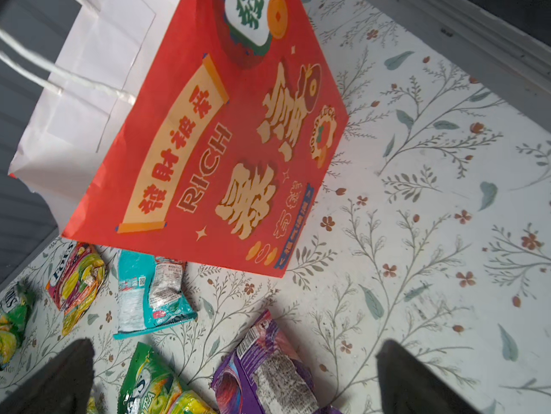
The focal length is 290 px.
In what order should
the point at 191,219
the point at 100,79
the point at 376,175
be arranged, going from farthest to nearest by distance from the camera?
the point at 376,175, the point at 100,79, the point at 191,219

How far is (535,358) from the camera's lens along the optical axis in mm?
270

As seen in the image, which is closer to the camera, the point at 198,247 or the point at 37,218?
the point at 198,247

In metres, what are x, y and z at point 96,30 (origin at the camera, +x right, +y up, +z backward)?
(-0.145, 0.134, -0.210)

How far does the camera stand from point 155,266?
409mm

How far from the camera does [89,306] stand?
0.490m

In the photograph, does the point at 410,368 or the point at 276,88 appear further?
the point at 276,88

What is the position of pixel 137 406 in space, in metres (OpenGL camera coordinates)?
(-0.181, -0.240, -0.363)

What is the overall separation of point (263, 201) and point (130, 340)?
0.349 m

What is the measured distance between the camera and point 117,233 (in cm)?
15.7

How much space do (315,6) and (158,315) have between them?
49.0cm

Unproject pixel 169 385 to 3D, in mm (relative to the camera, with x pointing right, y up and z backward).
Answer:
(-140, -216, -371)

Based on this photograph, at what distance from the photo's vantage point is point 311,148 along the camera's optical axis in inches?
12.54

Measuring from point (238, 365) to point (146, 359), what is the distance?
0.161m

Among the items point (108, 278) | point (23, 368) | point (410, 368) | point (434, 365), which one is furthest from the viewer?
point (23, 368)

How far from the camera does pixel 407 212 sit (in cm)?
33.1

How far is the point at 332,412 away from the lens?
0.935 ft

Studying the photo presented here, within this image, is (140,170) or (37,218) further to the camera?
(37,218)

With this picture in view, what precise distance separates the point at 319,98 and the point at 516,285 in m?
0.233

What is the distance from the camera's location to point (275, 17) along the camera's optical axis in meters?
0.201

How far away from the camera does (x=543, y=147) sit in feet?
0.983

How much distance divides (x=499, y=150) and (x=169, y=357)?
1.508ft

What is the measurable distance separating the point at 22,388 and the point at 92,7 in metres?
0.248
